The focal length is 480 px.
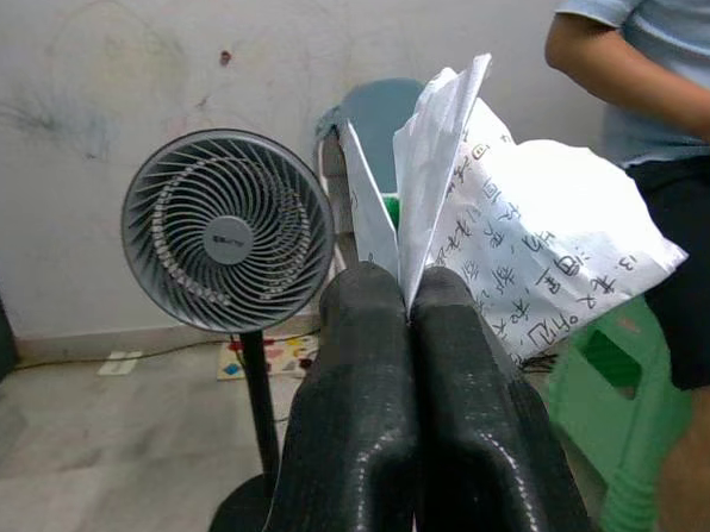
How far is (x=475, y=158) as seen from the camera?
11.6cm

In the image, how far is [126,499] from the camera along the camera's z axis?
1.025 m

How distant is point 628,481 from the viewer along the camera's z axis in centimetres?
87.8

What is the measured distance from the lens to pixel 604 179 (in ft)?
0.372

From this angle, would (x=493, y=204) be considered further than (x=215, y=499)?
No

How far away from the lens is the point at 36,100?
1.238 m

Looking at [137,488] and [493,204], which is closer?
[493,204]

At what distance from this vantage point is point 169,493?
3.395 ft

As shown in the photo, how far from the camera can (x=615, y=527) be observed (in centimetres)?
90.3

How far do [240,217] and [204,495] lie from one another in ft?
2.343

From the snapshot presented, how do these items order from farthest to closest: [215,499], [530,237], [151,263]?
[215,499]
[151,263]
[530,237]

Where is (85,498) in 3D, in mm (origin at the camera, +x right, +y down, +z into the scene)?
(-577, 497, 1031)

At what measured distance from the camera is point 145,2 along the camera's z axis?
3.906 ft

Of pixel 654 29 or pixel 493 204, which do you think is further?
pixel 654 29

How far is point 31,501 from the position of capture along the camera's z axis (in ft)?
3.361

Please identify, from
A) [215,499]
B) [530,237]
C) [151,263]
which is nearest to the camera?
[530,237]

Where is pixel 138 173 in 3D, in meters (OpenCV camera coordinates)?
(-0.263, -0.113, 0.584)

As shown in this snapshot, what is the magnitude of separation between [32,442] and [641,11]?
1.537 m

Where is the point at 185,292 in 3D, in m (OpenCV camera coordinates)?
(-0.222, 0.034, 0.630)

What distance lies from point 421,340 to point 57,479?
4.255 ft

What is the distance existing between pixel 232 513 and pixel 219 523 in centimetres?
2.9

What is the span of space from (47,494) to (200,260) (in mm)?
801

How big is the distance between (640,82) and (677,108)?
66 mm
